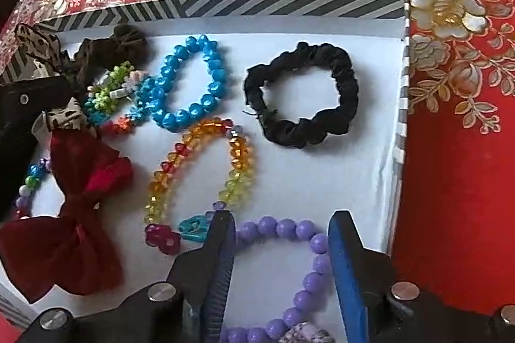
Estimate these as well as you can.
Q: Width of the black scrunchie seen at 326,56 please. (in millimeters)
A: Best guess: 56 millimeters.
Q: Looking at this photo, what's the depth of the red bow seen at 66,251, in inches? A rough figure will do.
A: It's about 7 inches away.
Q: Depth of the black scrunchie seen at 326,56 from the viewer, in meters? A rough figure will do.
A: The depth is 0.20 meters.
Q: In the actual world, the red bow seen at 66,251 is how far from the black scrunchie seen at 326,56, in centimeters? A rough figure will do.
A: Around 18 centimeters.
